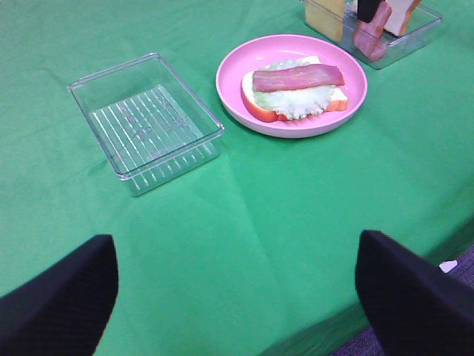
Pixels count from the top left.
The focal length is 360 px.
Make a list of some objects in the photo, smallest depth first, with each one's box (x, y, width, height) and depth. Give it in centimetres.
- white bread slice: [241, 56, 107, 66]; 49.6 cm
- clear plastic container: [69, 53, 155, 143]; 49.9 cm
- bacon slice: [253, 64, 91, 29]; 51.2 cm
- bacon slice: [353, 1, 39, 60]; 55.1 cm
- pink plate: [216, 34, 151, 104]; 57.2 cm
- clear plastic container: [305, 0, 137, 69]; 59.9 cm

